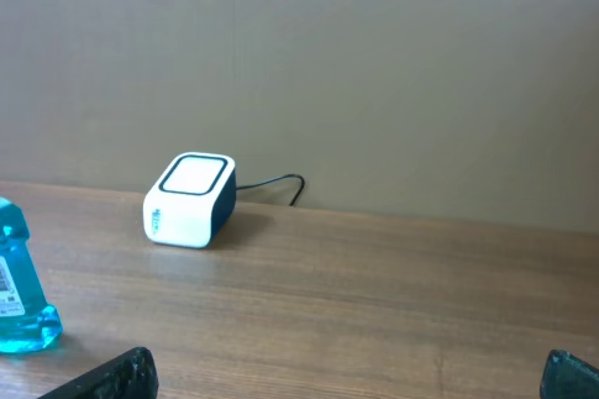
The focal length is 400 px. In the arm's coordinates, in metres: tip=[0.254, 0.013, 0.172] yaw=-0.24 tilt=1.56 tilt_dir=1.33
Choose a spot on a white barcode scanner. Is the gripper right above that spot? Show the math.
White barcode scanner: at (189, 199)
Going straight down, the gripper lands: below the picture
Error right in the picture ~ -0.193 m
Error up in the picture ~ 0.384 m
Picture right, in the arm's axes = (cos(yaw), sin(yaw)) = (cos(-0.24), sin(-0.24)) = (0.971, -0.238)
Picture up, in the arm's axes = (-sin(yaw), cos(yaw)) = (0.238, 0.971)
Move = error right * picture right + error up * picture up = -0.193 * (0.971, -0.238) + 0.384 * (0.238, 0.971) = (-0.096, 0.419) m
Target = tip + move = (0.254, 0.013) + (-0.096, 0.419) = (0.158, 0.432) m
Distance to move = sqrt((-0.096)**2 + 0.419**2) = 0.430 m
Lined up (within 0.02 m)? 0.430 >= 0.02, so no
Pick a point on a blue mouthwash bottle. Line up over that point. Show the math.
Blue mouthwash bottle: at (11, 325)
Going straight down, the gripper lands: below the picture
Error right in the picture ~ -0.265 m
Error up in the picture ~ 0.180 m
Picture right, in the arm's axes = (cos(yaw), sin(yaw)) = (cos(-0.24), sin(-0.24)) = (0.971, -0.238)
Picture up, in the arm's axes = (-sin(yaw), cos(yaw)) = (0.238, 0.971)
Move = error right * picture right + error up * picture up = -0.265 * (0.971, -0.238) + 0.180 * (0.238, 0.971) = (-0.214, 0.238) m
Target = tip + move = (0.254, 0.013) + (-0.214, 0.238) = (0.040, 0.251) m
Distance to move = sqrt((-0.214)**2 + 0.238**2) = 0.320 m
Already lined up (within 0.02 m)? 0.320 >= 0.02, so no
